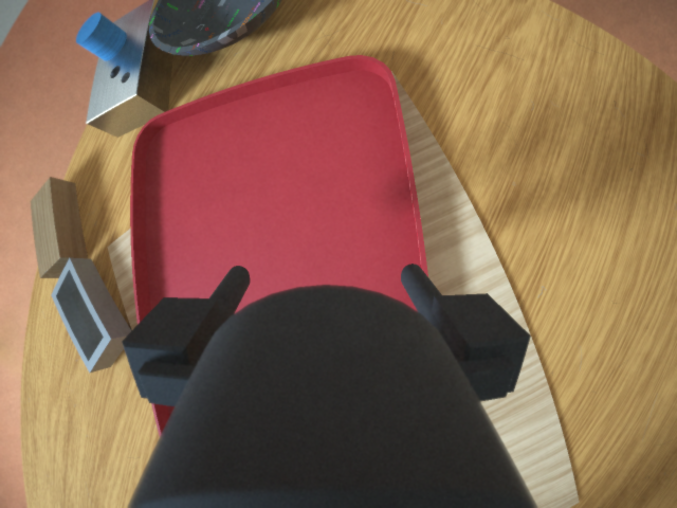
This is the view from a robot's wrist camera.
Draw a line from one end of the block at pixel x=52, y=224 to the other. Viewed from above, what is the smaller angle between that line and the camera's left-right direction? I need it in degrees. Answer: approx. 65°
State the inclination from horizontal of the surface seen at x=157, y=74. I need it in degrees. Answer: approx. 90°
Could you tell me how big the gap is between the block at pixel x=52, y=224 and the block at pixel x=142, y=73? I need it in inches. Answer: approx. 3 inches
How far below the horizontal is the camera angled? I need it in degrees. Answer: approx. 78°
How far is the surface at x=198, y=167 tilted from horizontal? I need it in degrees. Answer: approx. 0°
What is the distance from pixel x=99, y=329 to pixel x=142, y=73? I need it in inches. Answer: approx. 8 inches
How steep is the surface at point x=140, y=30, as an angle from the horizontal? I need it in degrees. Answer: approx. 0°
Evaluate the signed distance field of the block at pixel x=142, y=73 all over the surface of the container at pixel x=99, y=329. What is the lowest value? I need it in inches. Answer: approx. 4 inches
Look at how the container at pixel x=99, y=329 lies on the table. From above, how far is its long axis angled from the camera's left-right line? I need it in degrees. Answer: approx. 46°
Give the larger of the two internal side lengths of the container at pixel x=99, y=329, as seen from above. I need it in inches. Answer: approx. 3 inches
